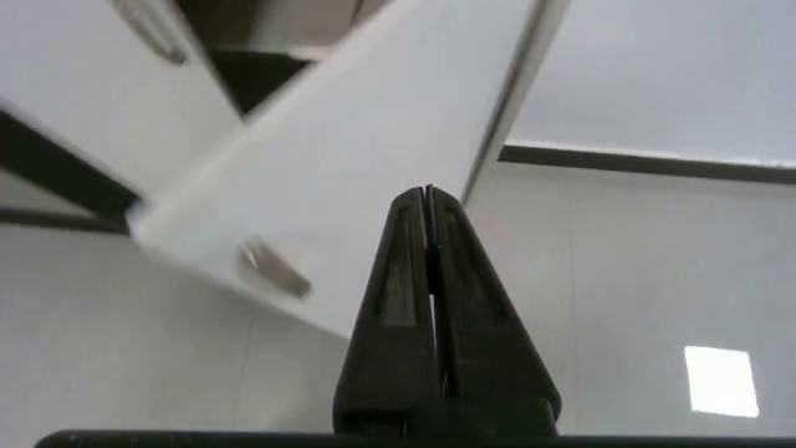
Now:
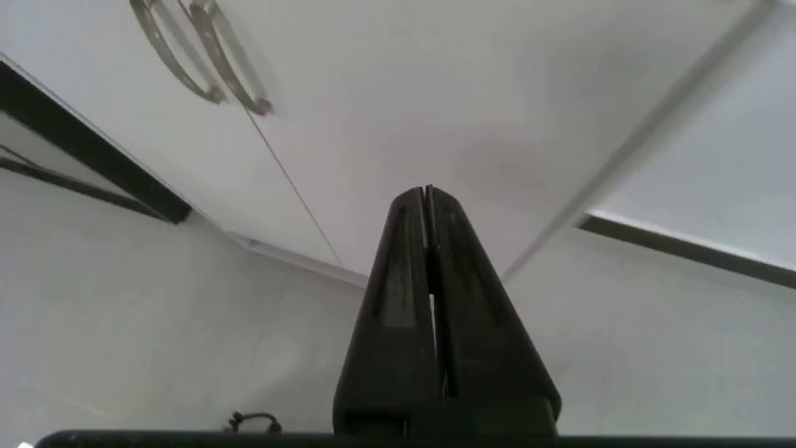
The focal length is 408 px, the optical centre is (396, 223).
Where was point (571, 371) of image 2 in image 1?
[545, 301]
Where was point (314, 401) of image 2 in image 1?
[317, 380]
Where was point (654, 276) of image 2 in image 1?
[601, 204]
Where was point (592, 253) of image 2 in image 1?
[544, 194]
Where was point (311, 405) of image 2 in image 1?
[315, 384]
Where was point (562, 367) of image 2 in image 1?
[537, 299]
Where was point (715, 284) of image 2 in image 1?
[652, 200]
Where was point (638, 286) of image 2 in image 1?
[589, 215]
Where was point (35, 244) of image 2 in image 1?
out of view
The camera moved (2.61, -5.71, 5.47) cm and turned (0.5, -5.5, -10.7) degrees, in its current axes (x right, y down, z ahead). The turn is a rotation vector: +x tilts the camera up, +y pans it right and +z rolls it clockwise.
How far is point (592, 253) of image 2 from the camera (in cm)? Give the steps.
Match in image 1: (544, 194)
Lens distortion: small
Without the rotation = (544, 194) rotated by (-0.5, 5.5, 10.7) degrees = (592, 229)
Parallax in y = 229 - 253 = -24 px
Pixels from centre = 229 - 223 = 6 px
Depth = (focal length * move down - pixels from centre * move ahead) / parallax = (408 * (-5.71) - 6 * 5.47) / (-24) = (-2329.68 - 32.82) / (-24) = -2362.5 / (-24) = 98.4 cm
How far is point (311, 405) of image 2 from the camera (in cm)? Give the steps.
Match in image 1: (315, 384)
Lens distortion: small
Without the rotation = (315, 384) rotated by (-0.5, 5.5, 10.7) degrees = (326, 371)
Parallax in y = 371 - 405 = -34 px
Pixels from centre = 371 - 223 = 148 px
Depth = (focal length * move down - pixels from centre * move ahead) / parallax = (408 * (-5.71) - 148 * 5.47) / (-34) = (-2329.68 - 809.56) / (-34) = -3139.24 / (-34) = 92.3 cm
